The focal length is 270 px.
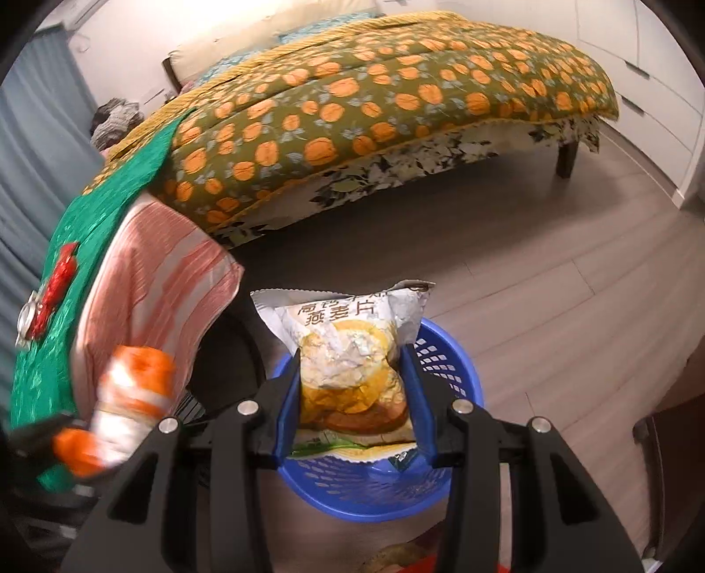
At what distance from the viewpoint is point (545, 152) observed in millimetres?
753

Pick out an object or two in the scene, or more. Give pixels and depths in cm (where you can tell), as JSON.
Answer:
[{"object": "round tin", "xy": [27, 318]}, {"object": "blue basket", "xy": [445, 467]}, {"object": "orange bag", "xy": [128, 397]}, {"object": "silver-and-yellow snack packet", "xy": [348, 357], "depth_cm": 9.7}, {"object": "green-covered table", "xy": [103, 213]}, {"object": "orange-patterned quilt", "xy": [375, 97], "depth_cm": 36.2}]

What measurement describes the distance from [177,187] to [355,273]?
45.8cm

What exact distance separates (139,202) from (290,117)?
10.79 inches

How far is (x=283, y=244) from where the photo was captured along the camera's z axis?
2.621 ft

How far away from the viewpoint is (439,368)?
352mm

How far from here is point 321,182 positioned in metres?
0.533

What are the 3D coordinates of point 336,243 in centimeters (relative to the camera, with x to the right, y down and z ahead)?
(-4.3, -13.1, 74.6)

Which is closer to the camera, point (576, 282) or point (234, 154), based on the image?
point (234, 154)

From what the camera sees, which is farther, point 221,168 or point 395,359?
point 221,168

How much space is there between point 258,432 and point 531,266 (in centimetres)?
69.1

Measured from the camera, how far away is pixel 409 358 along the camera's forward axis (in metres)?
0.104

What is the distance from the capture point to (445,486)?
207 mm

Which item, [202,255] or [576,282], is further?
[576,282]

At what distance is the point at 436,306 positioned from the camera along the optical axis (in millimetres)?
583

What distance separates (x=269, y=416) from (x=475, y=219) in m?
0.739

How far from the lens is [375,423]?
0.094 meters

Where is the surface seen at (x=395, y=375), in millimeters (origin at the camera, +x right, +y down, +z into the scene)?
(16, 31, 97)
